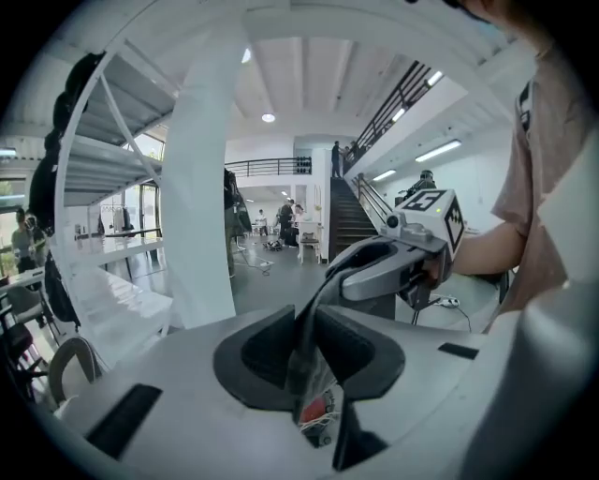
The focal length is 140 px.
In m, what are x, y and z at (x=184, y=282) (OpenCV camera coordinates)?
(-0.531, 0.202, 0.510)

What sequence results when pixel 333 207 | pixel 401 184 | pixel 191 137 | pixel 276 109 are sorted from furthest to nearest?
1. pixel 276 109
2. pixel 401 184
3. pixel 333 207
4. pixel 191 137

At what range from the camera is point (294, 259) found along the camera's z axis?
108.94 inches

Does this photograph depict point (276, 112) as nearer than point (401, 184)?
No

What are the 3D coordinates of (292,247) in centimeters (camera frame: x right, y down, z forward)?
(-28.6, 27.7, 377.6)

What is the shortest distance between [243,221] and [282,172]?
16.242 feet

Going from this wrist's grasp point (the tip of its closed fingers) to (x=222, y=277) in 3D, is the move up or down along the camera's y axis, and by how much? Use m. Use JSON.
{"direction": "down", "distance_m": 0.158}

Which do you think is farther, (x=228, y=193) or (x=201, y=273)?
(x=228, y=193)

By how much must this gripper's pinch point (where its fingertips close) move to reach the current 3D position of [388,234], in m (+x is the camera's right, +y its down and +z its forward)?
(0.120, -0.058, 0.082)

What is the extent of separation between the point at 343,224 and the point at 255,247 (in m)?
2.40

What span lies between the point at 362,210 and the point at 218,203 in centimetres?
394.7

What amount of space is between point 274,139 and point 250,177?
2089 mm

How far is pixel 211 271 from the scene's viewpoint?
0.60 meters

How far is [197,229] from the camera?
517 millimetres

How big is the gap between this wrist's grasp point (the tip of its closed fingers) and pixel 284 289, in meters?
1.58

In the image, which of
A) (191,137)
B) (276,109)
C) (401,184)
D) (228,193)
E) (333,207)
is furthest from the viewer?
(276,109)

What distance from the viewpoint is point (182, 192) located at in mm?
454

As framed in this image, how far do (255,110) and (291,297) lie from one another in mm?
7308

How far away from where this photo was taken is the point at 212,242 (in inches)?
24.30

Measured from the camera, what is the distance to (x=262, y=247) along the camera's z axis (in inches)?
147.68

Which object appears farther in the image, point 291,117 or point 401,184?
point 291,117

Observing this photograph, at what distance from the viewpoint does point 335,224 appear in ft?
7.97

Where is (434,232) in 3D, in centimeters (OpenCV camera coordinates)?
(15.5, -0.7, 13.1)

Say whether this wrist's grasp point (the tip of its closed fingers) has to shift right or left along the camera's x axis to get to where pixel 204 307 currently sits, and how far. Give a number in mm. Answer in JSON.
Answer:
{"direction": "left", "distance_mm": 463}

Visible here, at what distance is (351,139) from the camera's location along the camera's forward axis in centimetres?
557.3

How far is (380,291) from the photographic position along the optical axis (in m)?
0.13

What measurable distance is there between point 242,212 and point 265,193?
15.353ft
